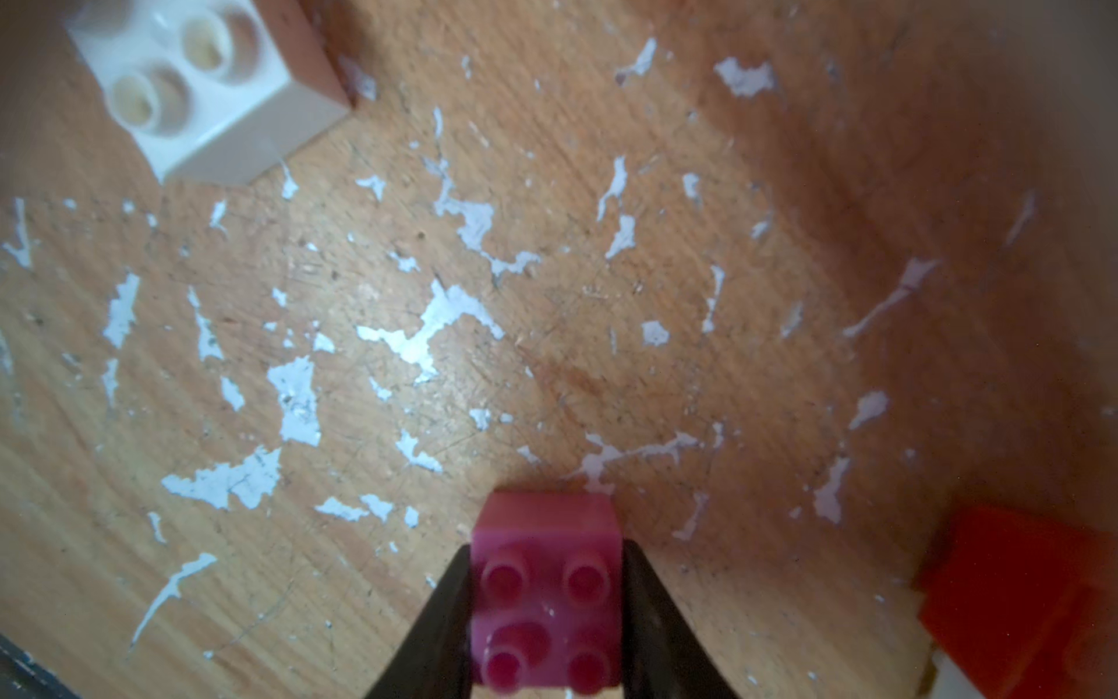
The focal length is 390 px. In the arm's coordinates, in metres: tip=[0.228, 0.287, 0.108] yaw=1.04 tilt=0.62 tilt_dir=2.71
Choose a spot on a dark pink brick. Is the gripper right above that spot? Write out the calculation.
Dark pink brick: pixel (547, 592)
Going straight down, the gripper lands at: (549, 563)
Error right in the image: about 0.000 m
Error up in the image: about -0.002 m
Image right, in the arm's axes = (cos(yaw), sin(yaw)) = (cos(1.04), sin(1.04)) = (0.506, 0.862)
Image up, in the arm's axes = (-sin(yaw), cos(yaw)) = (-0.862, 0.506)
Move = error right * image right + error up * image up = 0.000 * (0.506, 0.862) + (-0.002) * (-0.862, 0.506) = (0.002, -0.001) m
Target = tip + move = (0.228, 0.287) + (0.002, -0.001) = (0.230, 0.286) m
Distance to move = sqrt(0.002^2 + (-0.001)^2) = 0.002 m
Lined up (within 0.02 m)? 0.002 < 0.02, so yes
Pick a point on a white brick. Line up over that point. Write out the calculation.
White brick: pixel (205, 91)
Going straight down, the gripper lands at: (549, 563)
Error right in the image: about -0.063 m
Error up in the image: about 0.089 m
Image right, in the arm's axes = (cos(yaw), sin(yaw)) = (cos(1.04), sin(1.04)) = (0.506, 0.862)
Image up, in the arm's axes = (-sin(yaw), cos(yaw)) = (-0.862, 0.506)
Move = error right * image right + error up * image up = -0.063 * (0.506, 0.862) + 0.089 * (-0.862, 0.506) = (-0.109, -0.009) m
Target = tip + move = (0.228, 0.287) + (-0.109, -0.009) = (0.119, 0.278) m
Distance to move = sqrt((-0.109)^2 + (-0.009)^2) = 0.109 m
Lined up before moving (within 0.02 m)? 0.109 >= 0.02, so no
